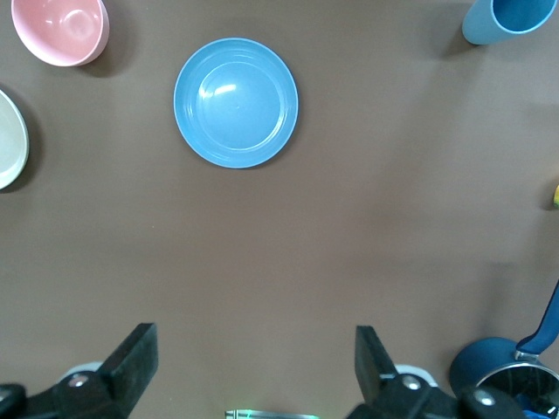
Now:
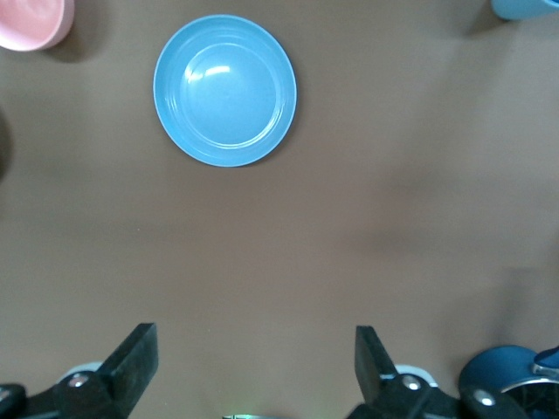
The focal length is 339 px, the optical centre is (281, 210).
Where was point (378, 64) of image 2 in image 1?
[368, 80]
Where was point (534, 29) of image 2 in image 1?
[498, 52]
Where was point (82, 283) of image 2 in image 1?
[98, 277]
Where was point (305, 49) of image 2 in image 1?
[305, 67]
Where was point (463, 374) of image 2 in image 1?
[453, 365]
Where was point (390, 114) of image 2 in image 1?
[380, 123]
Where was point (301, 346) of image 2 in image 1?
[301, 339]
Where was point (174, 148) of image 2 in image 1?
[188, 152]
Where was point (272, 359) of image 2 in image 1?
[273, 352]
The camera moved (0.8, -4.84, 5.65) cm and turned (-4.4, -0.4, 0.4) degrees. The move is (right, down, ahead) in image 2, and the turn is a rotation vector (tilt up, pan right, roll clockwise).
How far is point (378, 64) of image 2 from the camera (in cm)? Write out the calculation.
In image 1: (368, 80)
Lens distortion: small
With the camera's turn undone = (368, 80) rotated by (4.4, 0.4, -0.4) degrees = (372, 48)
Disparity in y = 48 − 64 = -16 px
Pixels from centre = 48 − 210 = -162 px
Depth = (focal length × move down − pixels from centre × move ahead) ÷ disparity = (339 × (-4.84) − (-162) × 5.65) ÷ (-16) = (-1640.76 − (-915.3)) ÷ (-16) = -725.46 ÷ (-16) = 45.3 cm
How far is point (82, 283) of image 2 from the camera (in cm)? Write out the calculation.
In image 1: (98, 277)
Lens distortion: small
With the camera's turn undone = (98, 277) rotated by (4.4, 0.4, -0.4) degrees = (104, 251)
Disparity in y = 251 − 283 = -32 px
Pixels from centre = 251 − 210 = 41 px
Depth = (focal length × move down − pixels from centre × move ahead) ÷ disparity = (339 × (-4.84) − 41 × 5.65) ÷ (-32) = (-1640.76 − 231.65) ÷ (-32) = -1872.41 ÷ (-32) = 58.5 cm
